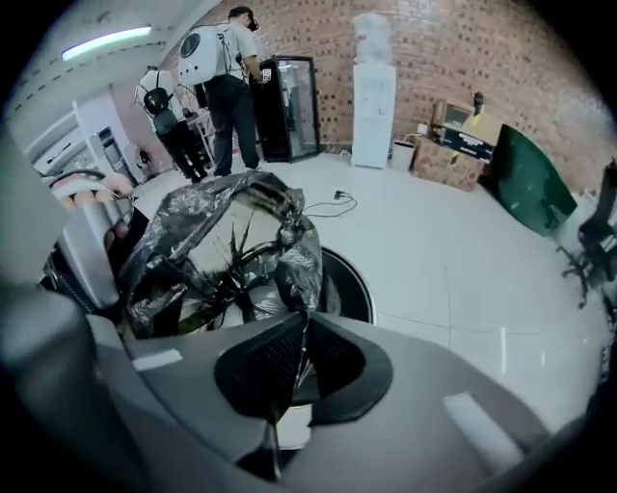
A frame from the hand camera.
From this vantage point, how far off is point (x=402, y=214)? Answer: 73.1 centimetres
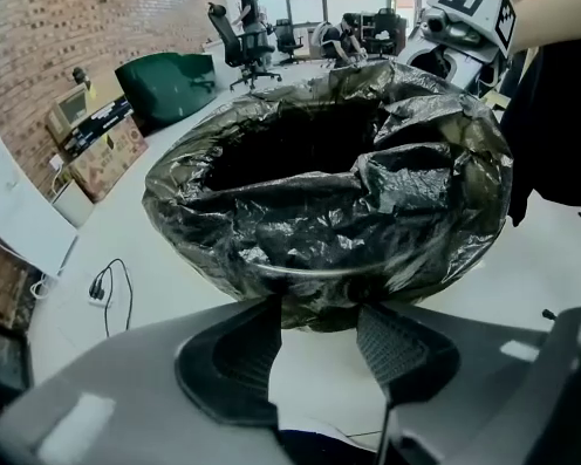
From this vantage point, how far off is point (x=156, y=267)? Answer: 48.4 centimetres
